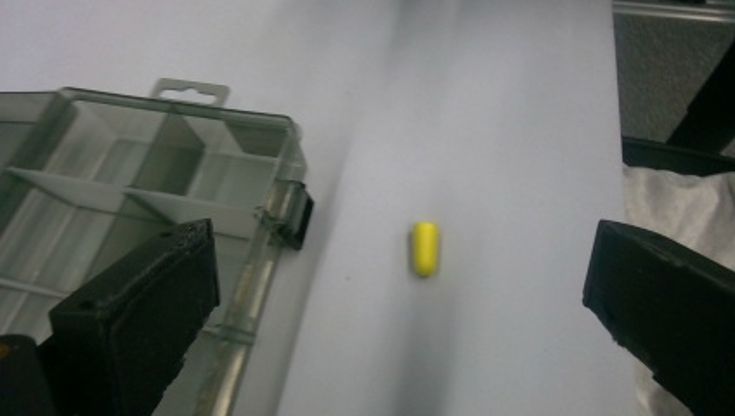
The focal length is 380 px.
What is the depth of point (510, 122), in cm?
21.7
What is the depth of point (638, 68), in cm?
103.0
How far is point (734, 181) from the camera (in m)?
0.252
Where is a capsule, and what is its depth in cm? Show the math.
Pixel: (425, 248)
Opposite edges: (425, 222), (425, 276)
Size in the image = 276 - 222 = 54 px
Physical size ~ 2.5 cm
Distance from the camera = focal length * physical size / size in the image = 380 * 2.5 / 54 = 17.6 cm
